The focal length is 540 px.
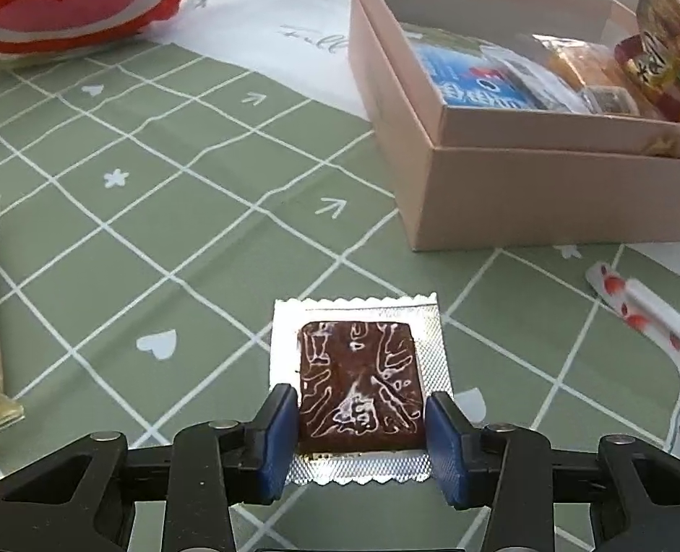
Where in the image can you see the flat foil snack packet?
(360, 386)

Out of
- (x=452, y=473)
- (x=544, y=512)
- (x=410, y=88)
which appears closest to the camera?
(x=544, y=512)

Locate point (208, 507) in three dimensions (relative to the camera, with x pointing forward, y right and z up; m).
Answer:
(0.073, -0.020, -0.034)

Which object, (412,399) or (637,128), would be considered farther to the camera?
(637,128)

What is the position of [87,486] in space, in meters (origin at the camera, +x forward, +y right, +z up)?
(0.074, -0.040, -0.033)

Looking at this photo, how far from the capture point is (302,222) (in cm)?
23.0

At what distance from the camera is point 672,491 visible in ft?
0.234

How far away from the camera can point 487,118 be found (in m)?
0.179

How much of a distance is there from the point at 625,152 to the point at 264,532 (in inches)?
7.61

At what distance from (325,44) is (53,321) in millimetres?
273

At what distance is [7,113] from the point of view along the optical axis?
0.294m

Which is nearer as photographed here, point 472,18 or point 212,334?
point 212,334

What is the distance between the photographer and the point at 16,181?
9.62 inches

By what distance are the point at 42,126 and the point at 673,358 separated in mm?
351

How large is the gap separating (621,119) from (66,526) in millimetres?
215

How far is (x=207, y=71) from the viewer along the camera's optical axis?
0.328 metres

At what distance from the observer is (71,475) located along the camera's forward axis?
0.267 feet

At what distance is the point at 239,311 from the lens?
0.195 meters
